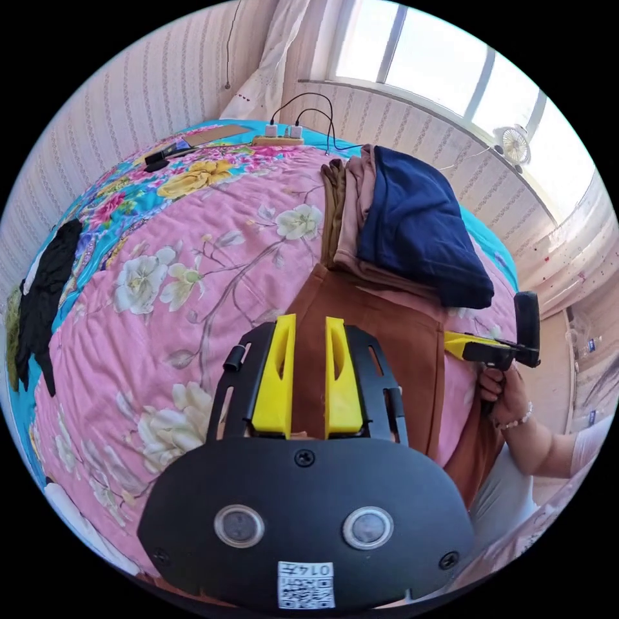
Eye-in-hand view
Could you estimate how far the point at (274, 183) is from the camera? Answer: About 14.6 inches.
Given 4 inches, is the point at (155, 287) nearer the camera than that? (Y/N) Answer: N.
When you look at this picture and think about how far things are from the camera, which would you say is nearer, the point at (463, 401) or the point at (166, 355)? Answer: The point at (166, 355).
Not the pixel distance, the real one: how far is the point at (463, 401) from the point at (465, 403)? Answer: About 0.2 inches.
